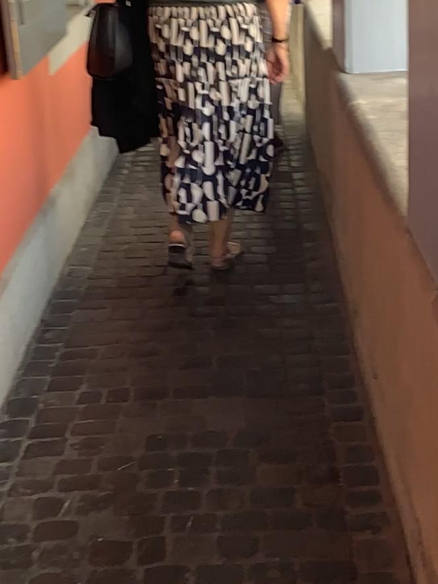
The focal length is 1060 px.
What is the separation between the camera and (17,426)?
287cm

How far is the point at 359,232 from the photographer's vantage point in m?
2.81

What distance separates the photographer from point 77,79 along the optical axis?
4305mm

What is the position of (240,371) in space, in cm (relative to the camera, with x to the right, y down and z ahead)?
(6, 23, 310)

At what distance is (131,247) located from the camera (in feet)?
13.2

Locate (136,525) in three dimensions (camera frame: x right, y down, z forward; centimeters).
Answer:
(-18, 52, 243)

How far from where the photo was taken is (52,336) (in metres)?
3.36

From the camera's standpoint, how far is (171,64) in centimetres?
344

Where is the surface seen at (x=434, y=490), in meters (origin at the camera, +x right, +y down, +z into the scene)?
(0.36, 0.33, 1.80)

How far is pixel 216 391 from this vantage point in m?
3.00

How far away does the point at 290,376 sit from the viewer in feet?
10.0

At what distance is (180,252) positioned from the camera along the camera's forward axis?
12.4ft
